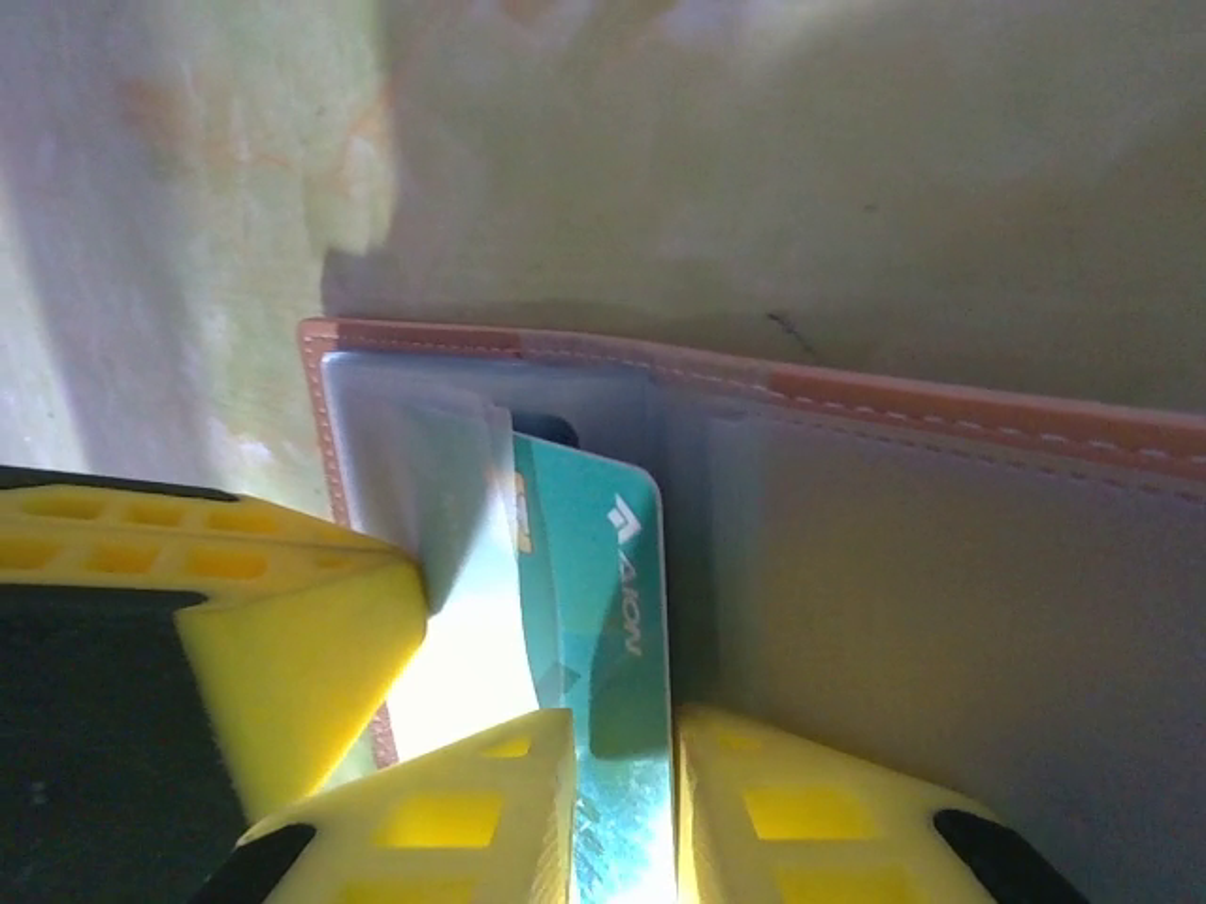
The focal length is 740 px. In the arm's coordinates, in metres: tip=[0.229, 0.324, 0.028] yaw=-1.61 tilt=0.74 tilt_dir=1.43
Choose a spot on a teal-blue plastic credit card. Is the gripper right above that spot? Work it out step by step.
Teal-blue plastic credit card: pixel (632, 565)
Where the gripper would land: (626, 736)
Gap right in the picture ≈ 0.001 m
Gap up in the picture ≈ 0.025 m
Picture right, in the arm's axes = (cos(yaw), sin(yaw)) = (cos(-1.61), sin(-1.61)) = (-0.039, -0.999)
Picture up, in the arm's axes = (-sin(yaw), cos(yaw)) = (0.999, -0.039)
Move = gap right × picture right + gap up × picture up = 0.001 × (-0.039, -0.999) + 0.025 × (0.999, -0.039) = (0.025, -0.002) m
Target = tip + move = (0.229, 0.324) + (0.025, -0.002) = (0.254, 0.322) m
Length of the move = √(0.025² + (-0.002)²) = 0.025 m
Lined up (within 0.02 m)? 0.025 ≥ 0.02, so no
